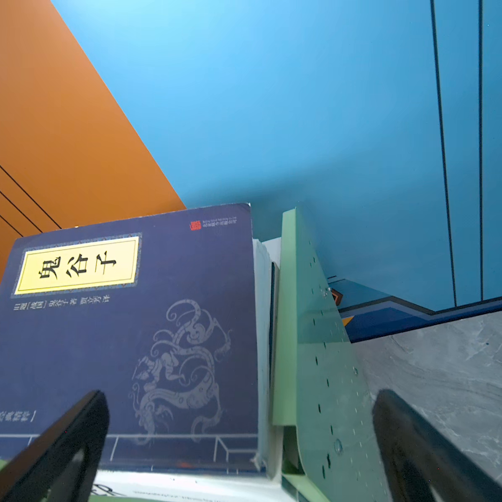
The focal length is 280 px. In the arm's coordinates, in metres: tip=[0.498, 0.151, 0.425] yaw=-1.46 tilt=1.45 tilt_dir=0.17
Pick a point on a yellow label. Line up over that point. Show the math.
Yellow label: at (96, 264)
Where the gripper would land: (302, 475)
Error right in the picture: about -0.106 m
Error up in the picture: about 0.113 m
Picture right, in the arm's axes = (cos(yaw), sin(yaw)) = (cos(-1.46), sin(-1.46)) = (0.111, -0.994)
Picture up, in the arm's axes = (-sin(yaw), cos(yaw)) = (0.994, 0.111)
Move = error right * picture right + error up * picture up = -0.106 * (0.111, -0.994) + 0.113 * (0.994, 0.111) = (0.101, 0.118) m
Target = tip + move = (0.498, 0.151) + (0.101, 0.118) = (0.599, 0.269) m
Length of the move = sqrt(0.101^2 + 0.118^2) = 0.155 m
Lined up before the move (within 0.02 m)? 0.155 >= 0.02, so no
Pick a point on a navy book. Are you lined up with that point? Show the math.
Navy book: at (121, 312)
Where the gripper would land: (302, 475)
Error right in the picture: about -0.087 m
Error up in the picture: about 0.078 m
Picture right, in the arm's axes = (cos(yaw), sin(yaw)) = (cos(-1.46), sin(-1.46)) = (0.111, -0.994)
Picture up, in the arm's axes = (-sin(yaw), cos(yaw)) = (0.994, 0.111)
Move = error right * picture right + error up * picture up = -0.087 * (0.111, -0.994) + 0.078 * (0.994, 0.111) = (0.068, 0.095) m
Target = tip + move = (0.498, 0.151) + (0.068, 0.095) = (0.566, 0.246) m
Length of the move = sqrt(0.068^2 + 0.095^2) = 0.117 m
Lined up (within 0.02 m)? 0.117 >= 0.02, so no
